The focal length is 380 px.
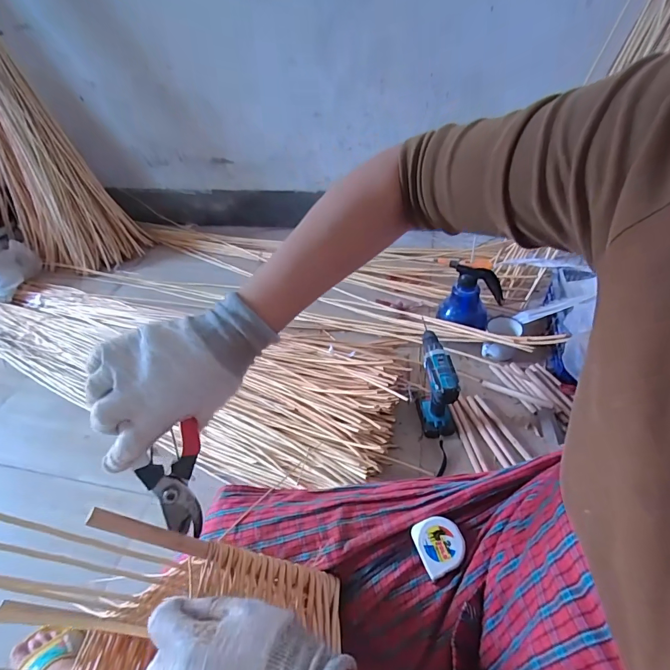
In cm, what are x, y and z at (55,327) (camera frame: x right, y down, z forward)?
(-90.4, -2.3, 122.3)

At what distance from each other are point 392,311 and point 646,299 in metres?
0.980

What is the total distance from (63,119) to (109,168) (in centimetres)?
19.6

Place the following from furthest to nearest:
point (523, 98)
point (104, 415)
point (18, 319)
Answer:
point (523, 98)
point (18, 319)
point (104, 415)

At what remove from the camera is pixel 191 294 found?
135.7cm

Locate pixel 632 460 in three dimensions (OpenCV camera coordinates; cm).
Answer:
(16.1, 6.8, 20.5)

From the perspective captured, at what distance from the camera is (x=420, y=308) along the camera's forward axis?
1.223 meters

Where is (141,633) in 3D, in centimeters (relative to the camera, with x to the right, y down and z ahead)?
(-24.7, 38.1, 48.4)

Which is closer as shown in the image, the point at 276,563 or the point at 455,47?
the point at 276,563

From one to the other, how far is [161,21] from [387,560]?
54.98 inches

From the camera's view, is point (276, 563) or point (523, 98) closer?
point (276, 563)

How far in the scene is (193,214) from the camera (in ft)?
5.288

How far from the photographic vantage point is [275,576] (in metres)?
0.388

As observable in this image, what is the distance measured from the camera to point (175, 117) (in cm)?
133.0

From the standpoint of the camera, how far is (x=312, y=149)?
1.420 m

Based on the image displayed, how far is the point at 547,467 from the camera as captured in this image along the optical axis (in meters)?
0.419

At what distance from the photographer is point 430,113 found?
4.538 feet

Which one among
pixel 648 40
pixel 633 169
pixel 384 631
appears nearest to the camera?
pixel 633 169

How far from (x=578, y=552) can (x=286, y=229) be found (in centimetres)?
155.4

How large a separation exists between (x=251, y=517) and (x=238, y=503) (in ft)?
0.102

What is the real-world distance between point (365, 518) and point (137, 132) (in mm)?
1536

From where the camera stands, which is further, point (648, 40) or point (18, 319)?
point (18, 319)

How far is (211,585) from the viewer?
1.135 feet
